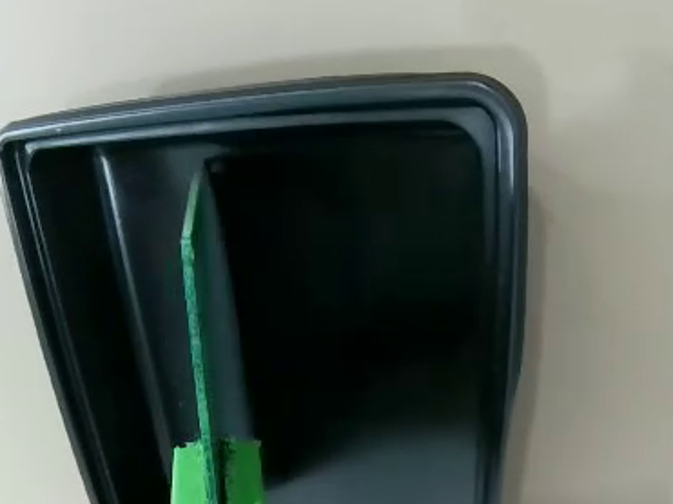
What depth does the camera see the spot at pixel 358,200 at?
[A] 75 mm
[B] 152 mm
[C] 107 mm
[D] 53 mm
B

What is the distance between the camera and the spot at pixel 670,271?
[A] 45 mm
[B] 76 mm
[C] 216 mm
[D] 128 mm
D

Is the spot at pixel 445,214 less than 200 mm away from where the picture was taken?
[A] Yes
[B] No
A

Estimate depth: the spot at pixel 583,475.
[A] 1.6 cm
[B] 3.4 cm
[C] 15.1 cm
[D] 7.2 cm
C

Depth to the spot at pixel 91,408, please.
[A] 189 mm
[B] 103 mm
A

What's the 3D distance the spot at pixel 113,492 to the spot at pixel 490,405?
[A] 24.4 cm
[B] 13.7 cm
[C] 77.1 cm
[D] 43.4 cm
B

